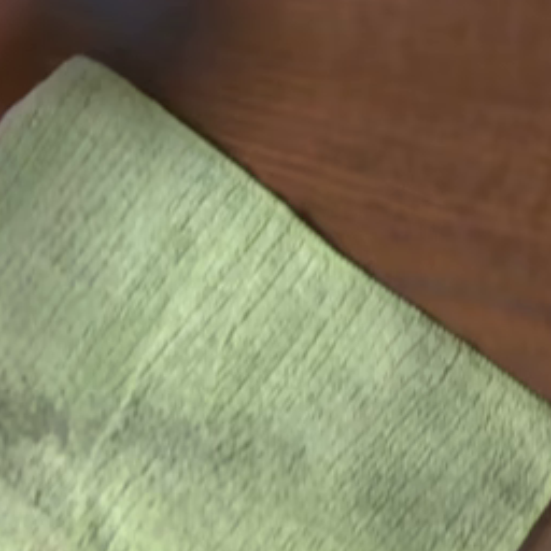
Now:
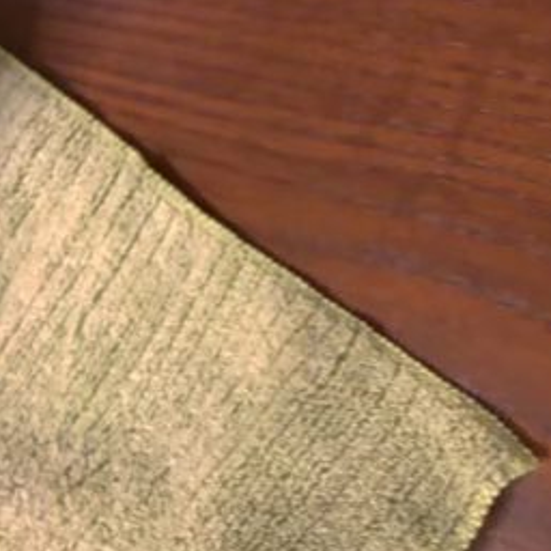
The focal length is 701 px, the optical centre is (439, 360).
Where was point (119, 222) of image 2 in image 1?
[270, 258]
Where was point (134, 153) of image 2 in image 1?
[283, 207]
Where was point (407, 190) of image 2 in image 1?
[501, 247]
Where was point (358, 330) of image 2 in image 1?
[460, 348]
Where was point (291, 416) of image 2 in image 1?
[409, 410]
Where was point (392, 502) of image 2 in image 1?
[485, 477]
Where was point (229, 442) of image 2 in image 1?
[358, 428]
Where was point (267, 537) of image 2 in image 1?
[390, 498]
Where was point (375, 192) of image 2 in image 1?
[475, 247]
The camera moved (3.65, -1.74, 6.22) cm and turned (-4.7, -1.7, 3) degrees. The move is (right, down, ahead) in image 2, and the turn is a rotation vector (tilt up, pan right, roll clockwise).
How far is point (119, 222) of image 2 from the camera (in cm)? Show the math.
Match in image 1: (270, 258)
Lens distortion: small
With the camera's turn undone = (270, 258) rotated by (4.7, 1.7, -3) degrees = (283, 208)
Disparity in x = 283 - 119 = 164 px
Pixels from centre = 283 - 439 = -156 px
Depth = (focal length * move right - pixels from centre * move ahead) / disparity = (701 * 3.65 - (-156) * 6.22) / 164 = (2558.65 - (-970.32)) / 164 = 3528.97 / 164 = 21.5 cm
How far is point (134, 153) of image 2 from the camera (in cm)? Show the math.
Match in image 1: (283, 207)
Lens distortion: small
With the camera's turn undone = (283, 207) rotated by (4.7, 1.7, -3) degrees = (292, 155)
Disparity in x = 292 - 134 = 158 px
Pixels from centre = 292 - 439 = -147 px
Depth = (focal length * move right - pixels from centre * move ahead) / disparity = (701 * 3.65 - (-147) * 6.22) / 158 = (2558.65 - (-914.34)) / 158 = 3472.99 / 158 = 22.0 cm
